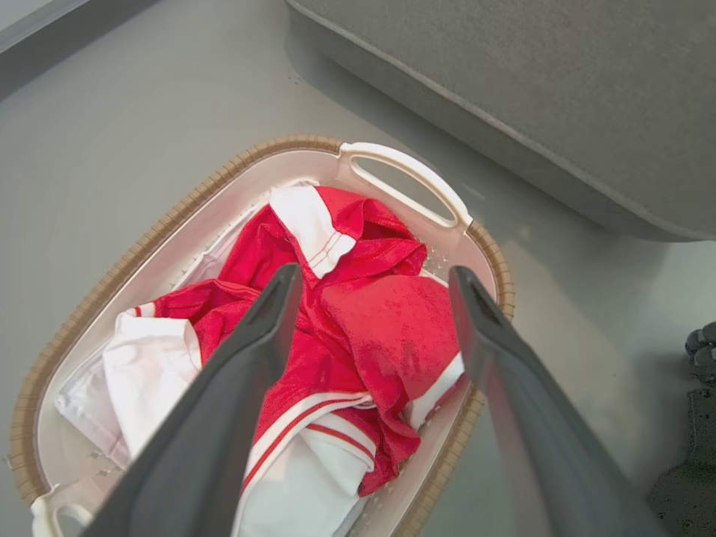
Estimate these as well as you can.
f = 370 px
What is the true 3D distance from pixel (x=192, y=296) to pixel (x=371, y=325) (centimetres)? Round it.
13 cm
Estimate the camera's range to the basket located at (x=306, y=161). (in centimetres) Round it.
29 cm
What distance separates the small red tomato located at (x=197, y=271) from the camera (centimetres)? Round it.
no small red tomato in view
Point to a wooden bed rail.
not found
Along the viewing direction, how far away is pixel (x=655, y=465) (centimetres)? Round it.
35 cm
